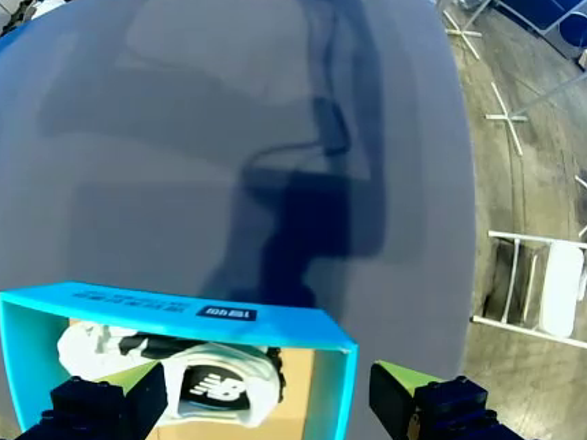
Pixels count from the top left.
The surface at (517, 238) or the surface at (44, 227), farther from camera?
=> the surface at (517, 238)
Between the surface at (275, 360) and the surface at (260, 134), which is at greater depth?
=> the surface at (260, 134)
What's the camera's distance to the surface at (138, 254) in inches?
=> 13.2 inches
Could you work out the distance between the surface at (275, 360) and the surface at (138, 254) in inches?
=> 8.6 inches
depth from camera for the surface at (178, 85)
(Unit: inches)
=> 14.5 inches
Estimate depth: the surface at (111, 78). (Unit: inches)
=> 14.3 inches
